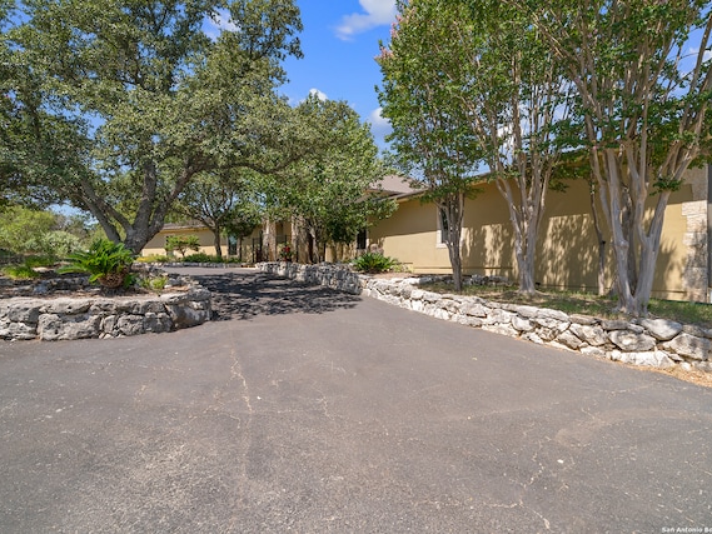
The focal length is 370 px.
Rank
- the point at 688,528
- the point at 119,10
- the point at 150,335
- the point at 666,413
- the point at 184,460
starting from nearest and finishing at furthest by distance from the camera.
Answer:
1. the point at 688,528
2. the point at 184,460
3. the point at 666,413
4. the point at 150,335
5. the point at 119,10

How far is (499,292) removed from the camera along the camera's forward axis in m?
9.55

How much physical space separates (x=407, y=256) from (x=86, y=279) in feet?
36.4

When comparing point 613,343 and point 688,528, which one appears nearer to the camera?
point 688,528

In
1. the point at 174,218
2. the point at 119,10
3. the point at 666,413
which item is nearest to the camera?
the point at 666,413

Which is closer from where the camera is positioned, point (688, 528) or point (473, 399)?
point (688, 528)

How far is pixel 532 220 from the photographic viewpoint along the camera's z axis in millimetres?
8614

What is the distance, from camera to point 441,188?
9.32 meters

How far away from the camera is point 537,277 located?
11225 mm

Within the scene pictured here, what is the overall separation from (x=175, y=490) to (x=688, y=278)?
10488 mm

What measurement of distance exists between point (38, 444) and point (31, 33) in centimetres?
1057

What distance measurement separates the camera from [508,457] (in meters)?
2.76

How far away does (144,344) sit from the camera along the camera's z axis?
591 centimetres

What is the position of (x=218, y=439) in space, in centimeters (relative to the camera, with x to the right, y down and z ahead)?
(-112, 142, 305)

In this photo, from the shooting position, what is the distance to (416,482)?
250 centimetres

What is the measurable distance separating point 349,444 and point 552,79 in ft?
27.7

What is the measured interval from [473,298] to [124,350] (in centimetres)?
625

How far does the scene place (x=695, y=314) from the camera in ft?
20.1

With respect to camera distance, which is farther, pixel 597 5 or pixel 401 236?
pixel 401 236

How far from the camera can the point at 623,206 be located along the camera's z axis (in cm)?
712

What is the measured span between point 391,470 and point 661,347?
4.60 m

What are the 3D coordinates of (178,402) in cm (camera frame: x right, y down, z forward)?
(-179, 137, 379)

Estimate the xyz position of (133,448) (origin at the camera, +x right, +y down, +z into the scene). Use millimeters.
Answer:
(-1737, 1420, 2934)
